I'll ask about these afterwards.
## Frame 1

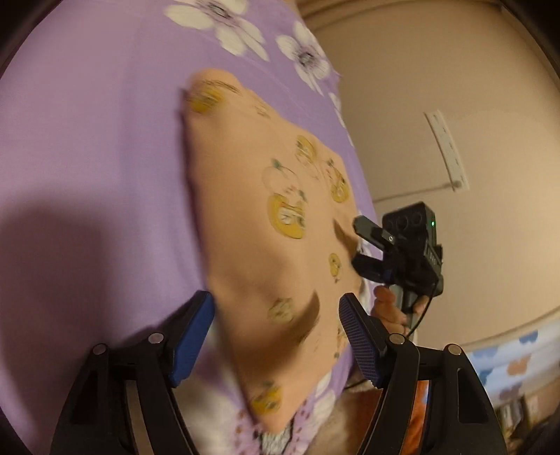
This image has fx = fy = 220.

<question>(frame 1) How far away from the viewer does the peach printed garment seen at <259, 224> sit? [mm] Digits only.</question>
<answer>107</answer>
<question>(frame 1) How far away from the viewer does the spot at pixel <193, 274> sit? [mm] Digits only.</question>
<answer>98</answer>
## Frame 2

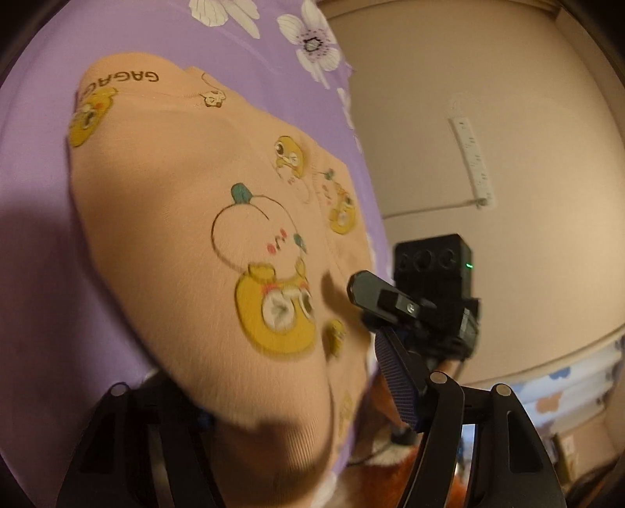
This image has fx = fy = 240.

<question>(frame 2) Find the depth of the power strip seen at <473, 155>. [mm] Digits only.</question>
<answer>743</answer>
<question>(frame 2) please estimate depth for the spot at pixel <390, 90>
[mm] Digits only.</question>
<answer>818</answer>
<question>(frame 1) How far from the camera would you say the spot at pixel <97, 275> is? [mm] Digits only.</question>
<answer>60</answer>
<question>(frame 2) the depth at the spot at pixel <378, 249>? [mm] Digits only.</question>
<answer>476</answer>
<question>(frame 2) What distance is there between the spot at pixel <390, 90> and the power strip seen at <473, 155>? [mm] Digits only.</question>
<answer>462</answer>
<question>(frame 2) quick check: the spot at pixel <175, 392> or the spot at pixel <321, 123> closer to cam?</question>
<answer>spot at pixel <175, 392></answer>
